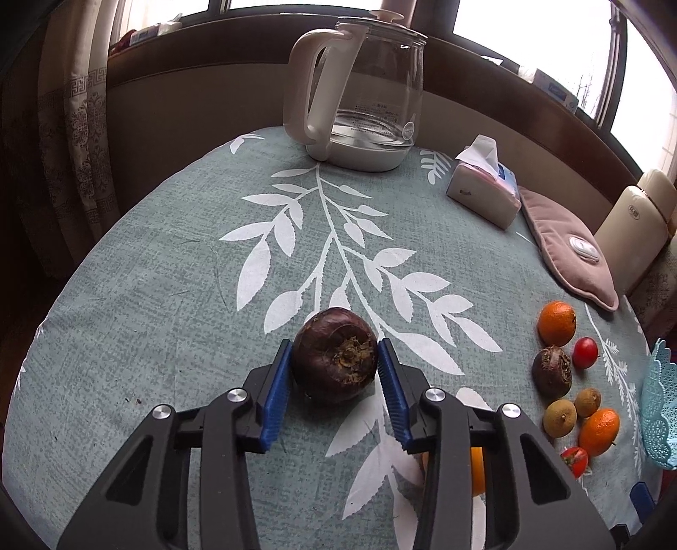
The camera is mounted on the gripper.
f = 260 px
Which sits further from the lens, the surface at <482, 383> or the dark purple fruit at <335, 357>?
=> surface at <482, 383>
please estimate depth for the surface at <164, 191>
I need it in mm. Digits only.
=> 182
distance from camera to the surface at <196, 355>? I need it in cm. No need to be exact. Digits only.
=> 11
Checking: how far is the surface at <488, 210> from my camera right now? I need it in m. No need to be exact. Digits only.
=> 0.27
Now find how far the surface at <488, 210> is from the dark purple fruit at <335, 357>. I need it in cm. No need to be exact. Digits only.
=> 27
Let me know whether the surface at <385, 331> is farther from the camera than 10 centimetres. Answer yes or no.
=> Yes.
